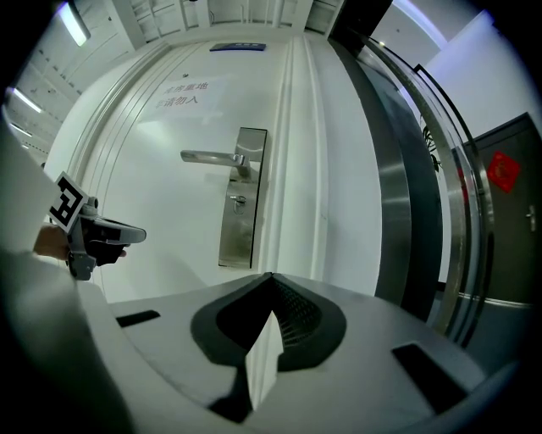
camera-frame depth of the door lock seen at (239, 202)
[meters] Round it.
0.26 m

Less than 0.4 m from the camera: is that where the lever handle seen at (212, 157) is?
Yes

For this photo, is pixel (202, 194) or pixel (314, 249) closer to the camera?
Pixel (314, 249)

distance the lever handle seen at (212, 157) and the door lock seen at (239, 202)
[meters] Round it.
0.10 m

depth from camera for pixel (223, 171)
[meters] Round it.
0.28 m

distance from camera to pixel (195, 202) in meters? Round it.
0.26 m

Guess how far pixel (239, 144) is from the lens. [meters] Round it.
0.28 m

